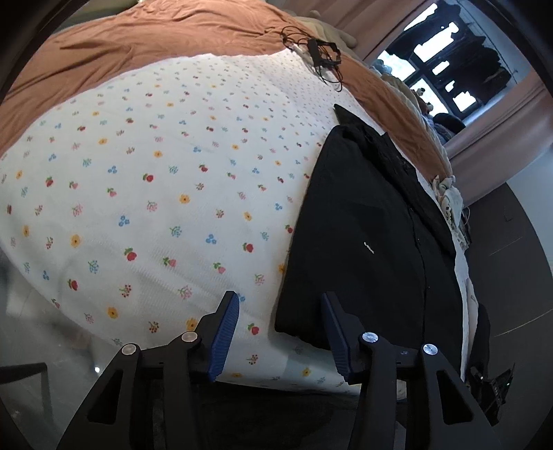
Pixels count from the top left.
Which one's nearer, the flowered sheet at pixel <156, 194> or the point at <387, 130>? The flowered sheet at pixel <156, 194> sits closer.
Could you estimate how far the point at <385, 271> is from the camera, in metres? I'd estimate 0.199 metres.
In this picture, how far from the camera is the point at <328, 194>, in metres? About 0.198 metres.
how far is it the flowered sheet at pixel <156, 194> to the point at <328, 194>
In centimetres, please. About 15.0 centimetres apart.
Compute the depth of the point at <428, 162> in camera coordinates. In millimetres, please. Somewhere near 792 millimetres.
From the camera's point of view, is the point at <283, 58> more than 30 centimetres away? Yes.
